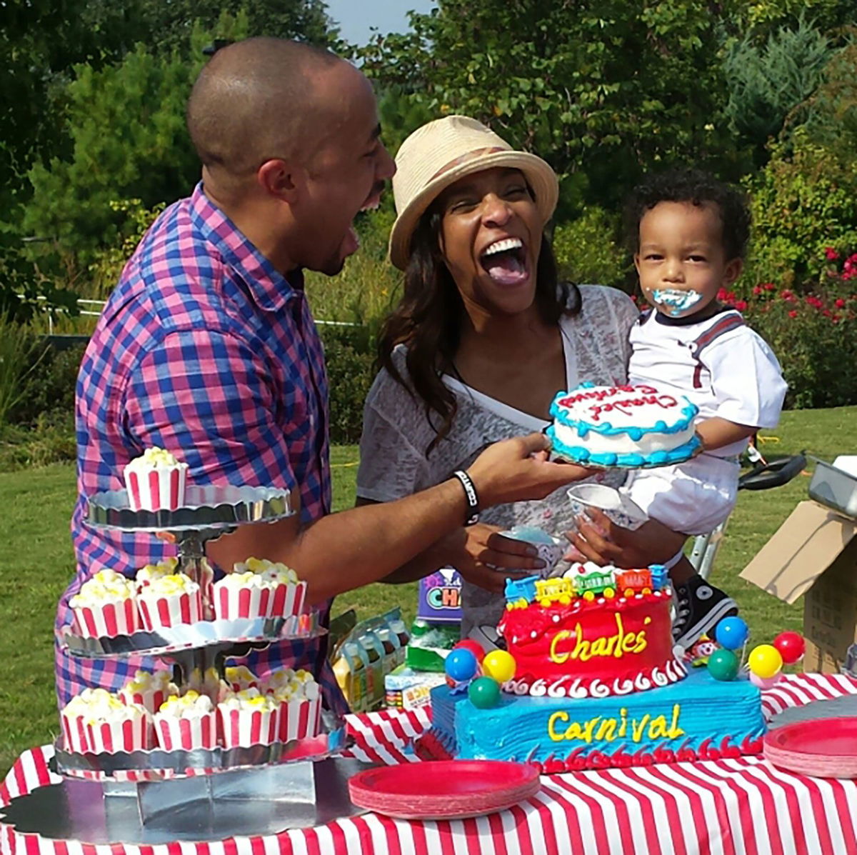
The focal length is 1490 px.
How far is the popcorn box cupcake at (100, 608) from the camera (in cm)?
233.6
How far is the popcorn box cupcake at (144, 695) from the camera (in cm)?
241.8
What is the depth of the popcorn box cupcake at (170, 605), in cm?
234.2
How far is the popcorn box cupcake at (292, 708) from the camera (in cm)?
243.8
